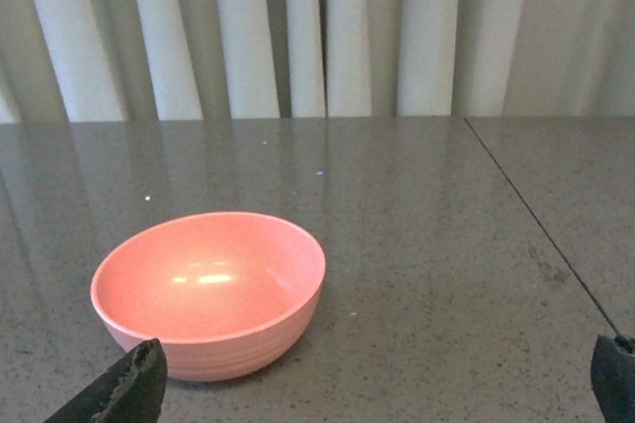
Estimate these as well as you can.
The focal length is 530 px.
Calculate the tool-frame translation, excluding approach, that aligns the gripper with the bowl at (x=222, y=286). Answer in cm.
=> 7.8 cm to the left; 15.2 cm down
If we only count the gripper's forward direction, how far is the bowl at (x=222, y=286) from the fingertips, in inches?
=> 9.1 in
